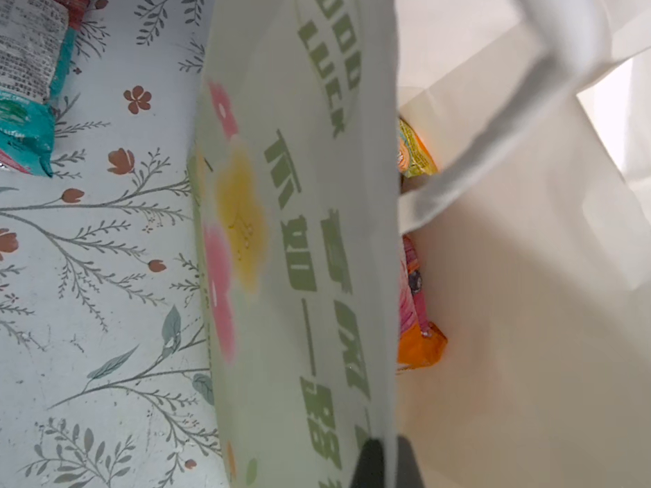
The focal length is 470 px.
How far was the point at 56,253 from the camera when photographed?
11.70 inches

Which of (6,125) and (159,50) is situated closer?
(6,125)

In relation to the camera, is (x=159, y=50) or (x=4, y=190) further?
(x=159, y=50)

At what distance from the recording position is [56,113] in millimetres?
302

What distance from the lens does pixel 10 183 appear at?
0.294 meters

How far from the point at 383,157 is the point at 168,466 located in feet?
0.947

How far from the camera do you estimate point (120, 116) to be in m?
0.312

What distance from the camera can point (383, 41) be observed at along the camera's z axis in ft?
0.224

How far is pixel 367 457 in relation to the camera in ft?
0.295

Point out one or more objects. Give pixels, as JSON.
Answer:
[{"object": "orange snack", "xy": [419, 353]}]

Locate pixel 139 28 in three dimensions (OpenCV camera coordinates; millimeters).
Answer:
(-121, -135, 318)

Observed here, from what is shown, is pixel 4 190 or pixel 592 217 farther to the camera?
pixel 4 190

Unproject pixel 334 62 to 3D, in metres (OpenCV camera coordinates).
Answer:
(0.002, -0.031, 0.082)

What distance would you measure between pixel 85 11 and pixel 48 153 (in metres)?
0.098

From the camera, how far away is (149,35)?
31.9 centimetres

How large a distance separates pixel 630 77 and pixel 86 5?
1.010 ft

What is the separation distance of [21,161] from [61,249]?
0.052 meters

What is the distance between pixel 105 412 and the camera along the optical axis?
0.299 m
